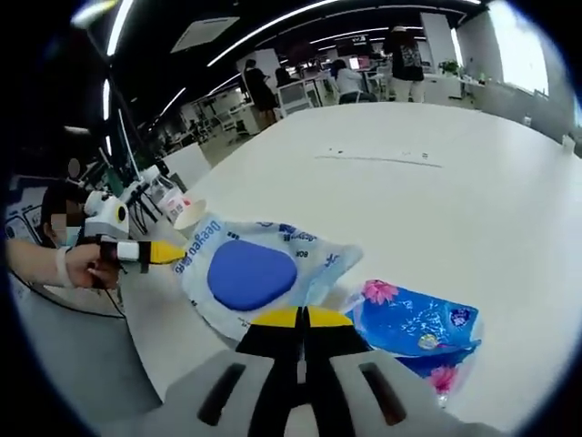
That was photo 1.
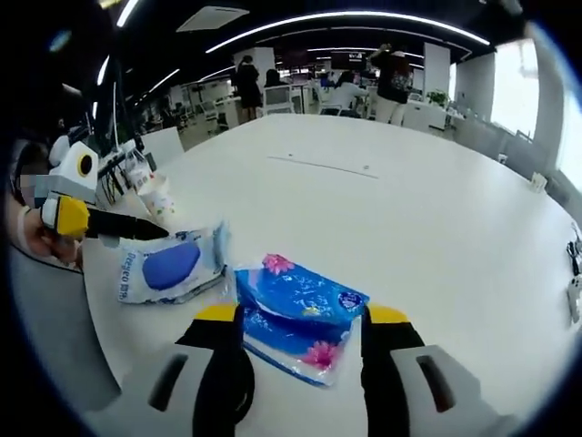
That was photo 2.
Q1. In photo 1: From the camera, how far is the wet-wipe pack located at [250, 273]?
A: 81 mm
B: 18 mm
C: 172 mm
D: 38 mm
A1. C: 172 mm

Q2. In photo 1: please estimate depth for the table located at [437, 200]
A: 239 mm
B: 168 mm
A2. A: 239 mm

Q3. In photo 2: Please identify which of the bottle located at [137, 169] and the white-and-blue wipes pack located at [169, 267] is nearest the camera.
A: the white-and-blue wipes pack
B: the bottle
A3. A: the white-and-blue wipes pack

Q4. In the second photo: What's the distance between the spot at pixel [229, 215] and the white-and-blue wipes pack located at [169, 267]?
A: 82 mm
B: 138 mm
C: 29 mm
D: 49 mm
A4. B: 138 mm

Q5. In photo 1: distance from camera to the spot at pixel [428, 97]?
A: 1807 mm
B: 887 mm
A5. A: 1807 mm

